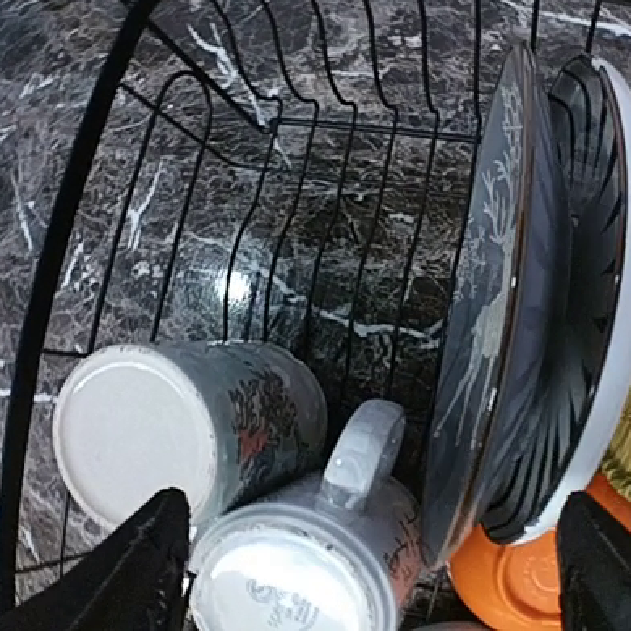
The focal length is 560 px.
- remaining stroke from fingertips to the orange bowl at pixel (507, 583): 6.7 cm
- the orange bowl lateral displacement from the jaws: right by 6.1 cm
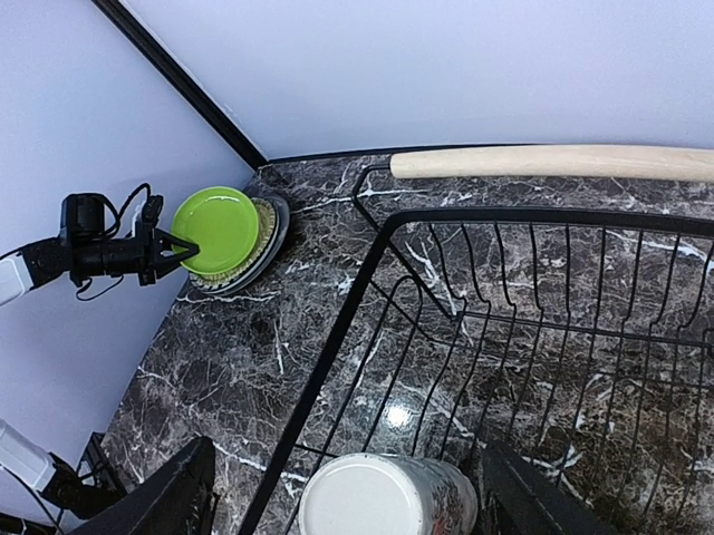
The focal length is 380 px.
- remaining stroke from fingertips to the cup: 4.9 cm
- the cup lateral displacement from the jaws: right by 0.8 cm
